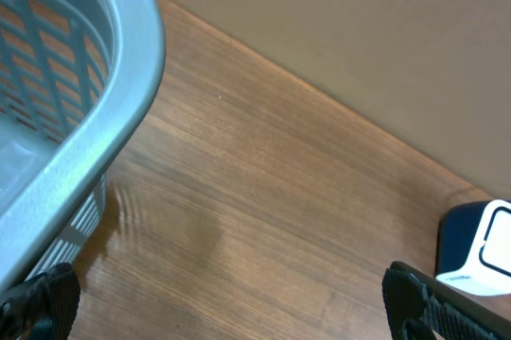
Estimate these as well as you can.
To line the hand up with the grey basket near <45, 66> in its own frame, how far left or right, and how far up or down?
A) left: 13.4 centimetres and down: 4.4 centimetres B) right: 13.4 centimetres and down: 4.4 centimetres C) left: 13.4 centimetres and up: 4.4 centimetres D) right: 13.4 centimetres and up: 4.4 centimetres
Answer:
C
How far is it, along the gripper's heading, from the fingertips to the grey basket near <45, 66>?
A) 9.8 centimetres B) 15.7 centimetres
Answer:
B
